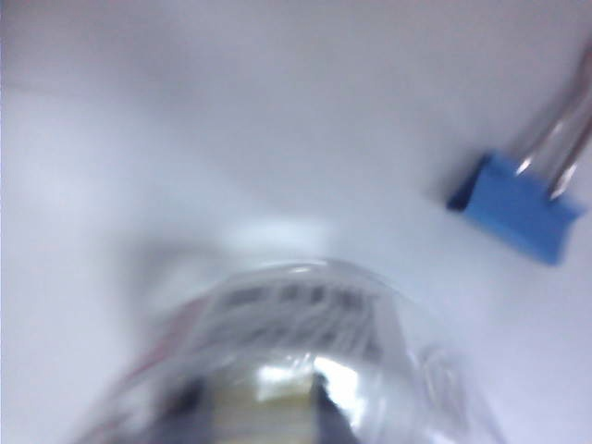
The camera sees the blue clip at (518,208) at a depth of 9.6 centimetres.
The distance between the lens and the point at (44,260) is 11.8 centimetres.
From where the picture was taken, the point at (514,45) is about 9.1 centimetres away.
The point at (406,332) is at a depth of 11.4 centimetres.
The point at (132,181) sits 10.8 centimetres from the camera.
A string stretched from the blue clip at (518,208) to the point at (37,112) would measure 11.7 centimetres.
A string stretched from the point at (406,332) to the point at (44,260) would measure 10.2 centimetres.
The photo places the point at (37,112) at a depth of 10.4 centimetres.
